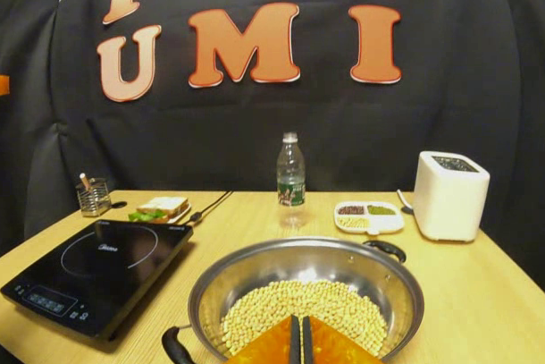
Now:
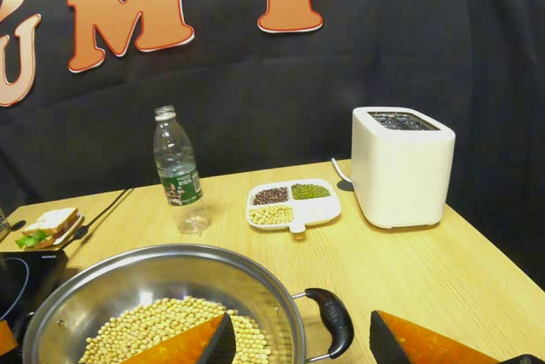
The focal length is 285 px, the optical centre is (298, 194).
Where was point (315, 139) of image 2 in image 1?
[385, 171]
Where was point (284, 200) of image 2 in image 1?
[362, 214]
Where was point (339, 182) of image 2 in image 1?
[402, 207]
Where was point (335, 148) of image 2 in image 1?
[400, 182]
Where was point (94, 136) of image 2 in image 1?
[202, 143]
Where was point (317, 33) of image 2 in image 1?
[396, 85]
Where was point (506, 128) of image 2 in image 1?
[539, 174]
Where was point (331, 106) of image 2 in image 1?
[400, 146]
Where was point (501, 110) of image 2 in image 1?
[537, 159]
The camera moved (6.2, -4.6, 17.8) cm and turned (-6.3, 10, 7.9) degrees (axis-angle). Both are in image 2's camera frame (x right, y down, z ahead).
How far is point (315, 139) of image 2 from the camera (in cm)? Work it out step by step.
Match in image 1: (385, 171)
Lens distortion: too large to triangulate
Estimated depth ≈ 76.7 cm
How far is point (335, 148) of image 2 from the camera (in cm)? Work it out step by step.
Match in image 1: (400, 182)
Lens distortion: too large to triangulate
Estimated depth ≈ 79.3 cm
